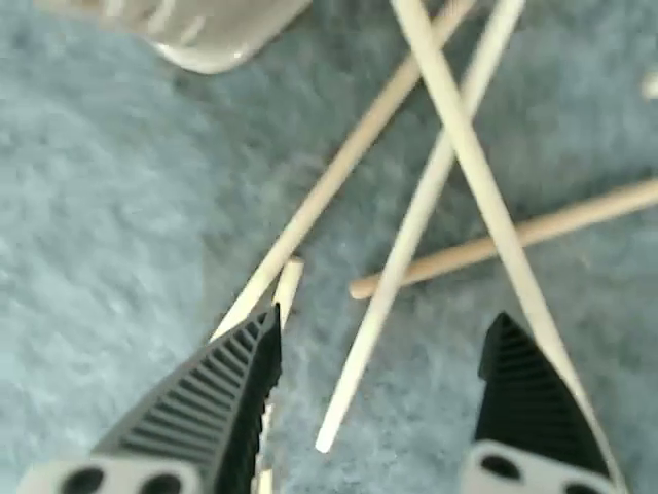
What's the depth of the spot at pixel <16, 37> in this frame?
13.6 centimeters
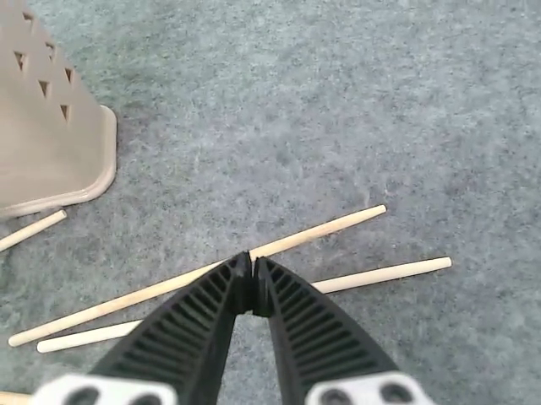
What's the depth of the basket seen at <51, 143> in this frame?
18.1 centimeters
